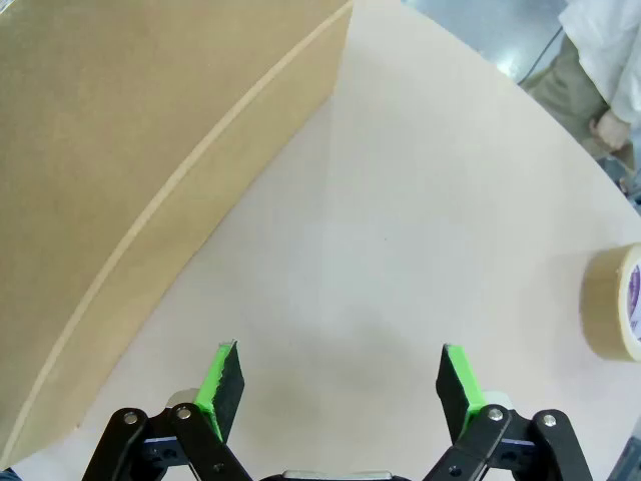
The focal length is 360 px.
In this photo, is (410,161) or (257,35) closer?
(257,35)

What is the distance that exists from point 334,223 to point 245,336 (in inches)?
4.00

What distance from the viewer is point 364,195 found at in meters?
0.269

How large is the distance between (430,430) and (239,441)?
0.142 meters

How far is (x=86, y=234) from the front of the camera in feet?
0.353

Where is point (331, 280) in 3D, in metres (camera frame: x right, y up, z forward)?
(0.007, -0.021, 0.257)

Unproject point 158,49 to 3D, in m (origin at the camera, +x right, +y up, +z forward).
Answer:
(-0.044, 0.054, 0.081)

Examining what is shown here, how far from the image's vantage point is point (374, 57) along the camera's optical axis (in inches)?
11.47

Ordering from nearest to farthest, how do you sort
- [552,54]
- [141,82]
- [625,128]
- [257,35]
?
[141,82] → [257,35] → [625,128] → [552,54]

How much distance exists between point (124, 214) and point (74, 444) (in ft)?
0.743

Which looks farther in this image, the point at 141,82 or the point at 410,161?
the point at 410,161

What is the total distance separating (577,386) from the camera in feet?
0.866

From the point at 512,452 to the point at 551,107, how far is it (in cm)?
85.5

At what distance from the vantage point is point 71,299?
122 millimetres

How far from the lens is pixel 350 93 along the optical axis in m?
0.282

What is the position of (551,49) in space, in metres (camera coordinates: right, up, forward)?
(1.264, 1.101, 1.496)

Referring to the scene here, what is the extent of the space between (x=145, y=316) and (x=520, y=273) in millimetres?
292

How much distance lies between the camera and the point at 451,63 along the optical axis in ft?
0.985

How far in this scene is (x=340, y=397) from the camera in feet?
0.801

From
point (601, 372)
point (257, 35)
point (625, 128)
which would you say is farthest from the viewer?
point (625, 128)

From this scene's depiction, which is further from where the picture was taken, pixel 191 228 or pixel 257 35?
pixel 191 228

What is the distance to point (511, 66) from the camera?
4.678 ft

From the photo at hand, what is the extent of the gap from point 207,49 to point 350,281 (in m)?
0.188
